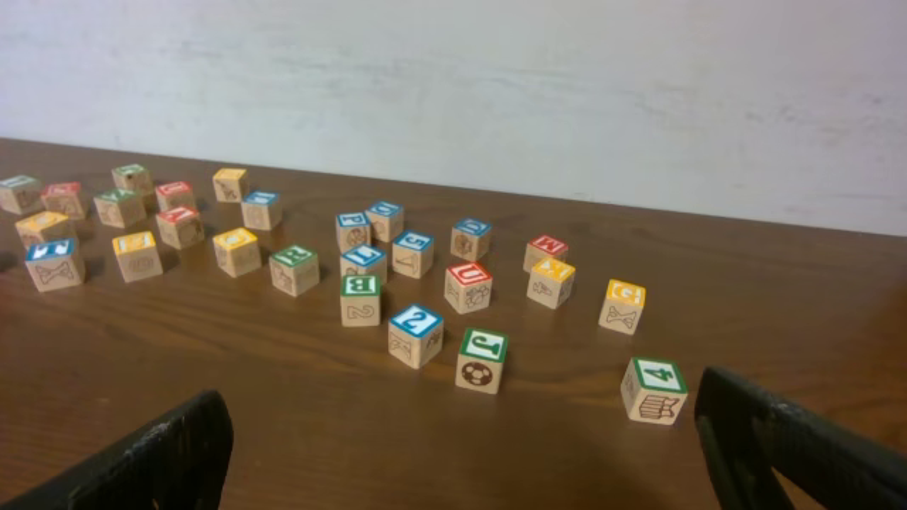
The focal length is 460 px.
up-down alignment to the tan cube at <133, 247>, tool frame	8.6 cm down.
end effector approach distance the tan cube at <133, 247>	28.2 cm.
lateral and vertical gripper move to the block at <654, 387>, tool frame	13.0 cm right / 12.9 cm down.
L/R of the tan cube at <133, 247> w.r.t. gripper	Left.
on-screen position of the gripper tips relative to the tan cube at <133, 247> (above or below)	Below.
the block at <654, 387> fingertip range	24.4 cm.
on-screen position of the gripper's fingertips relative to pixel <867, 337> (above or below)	Below.
